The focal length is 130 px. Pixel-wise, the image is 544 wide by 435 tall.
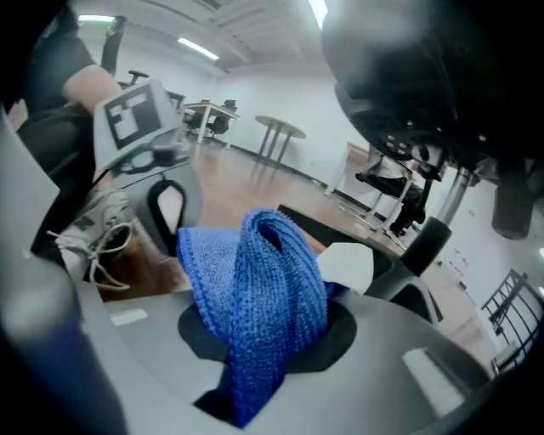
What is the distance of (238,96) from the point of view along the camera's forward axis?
2.499 metres

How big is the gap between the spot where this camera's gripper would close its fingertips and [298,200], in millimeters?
837

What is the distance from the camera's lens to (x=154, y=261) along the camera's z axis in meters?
0.183

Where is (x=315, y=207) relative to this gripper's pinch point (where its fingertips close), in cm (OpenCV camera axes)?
(34.4, -9.9, 81.1)

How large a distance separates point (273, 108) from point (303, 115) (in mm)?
704

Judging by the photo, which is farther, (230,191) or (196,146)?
(196,146)

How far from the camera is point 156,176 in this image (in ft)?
0.382

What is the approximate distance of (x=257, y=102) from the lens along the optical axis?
7.880 feet

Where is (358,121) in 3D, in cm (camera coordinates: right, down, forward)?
(18.5, -19.6, 20.3)

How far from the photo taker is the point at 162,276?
0.170 metres

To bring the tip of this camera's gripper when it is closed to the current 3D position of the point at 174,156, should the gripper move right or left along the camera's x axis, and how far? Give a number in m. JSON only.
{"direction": "left", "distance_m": 0.098}

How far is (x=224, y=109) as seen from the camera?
2047 millimetres

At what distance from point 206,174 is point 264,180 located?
1.627 feet

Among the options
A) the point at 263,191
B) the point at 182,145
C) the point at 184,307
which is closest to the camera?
the point at 184,307

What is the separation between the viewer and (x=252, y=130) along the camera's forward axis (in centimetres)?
259.4

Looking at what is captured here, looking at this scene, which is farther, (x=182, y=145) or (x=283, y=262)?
(x=182, y=145)

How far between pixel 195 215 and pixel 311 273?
0.145 metres

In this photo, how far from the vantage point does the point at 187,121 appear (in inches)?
94.33

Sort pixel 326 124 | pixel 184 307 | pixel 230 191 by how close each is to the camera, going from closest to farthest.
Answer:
1. pixel 184 307
2. pixel 230 191
3. pixel 326 124

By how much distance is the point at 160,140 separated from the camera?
93 millimetres

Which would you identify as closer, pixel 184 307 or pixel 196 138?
pixel 184 307

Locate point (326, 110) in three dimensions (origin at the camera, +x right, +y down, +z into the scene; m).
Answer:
(1.104, -2.030, 1.977)

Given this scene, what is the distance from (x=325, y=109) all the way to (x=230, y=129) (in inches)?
81.66

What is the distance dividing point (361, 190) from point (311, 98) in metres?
2.110

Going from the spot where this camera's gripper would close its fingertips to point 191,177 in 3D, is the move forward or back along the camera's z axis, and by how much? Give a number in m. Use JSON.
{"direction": "forward", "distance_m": 0.032}

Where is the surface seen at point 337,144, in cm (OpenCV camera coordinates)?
(126.9, -131.4, 210.6)

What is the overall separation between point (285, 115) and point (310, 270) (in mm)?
3072
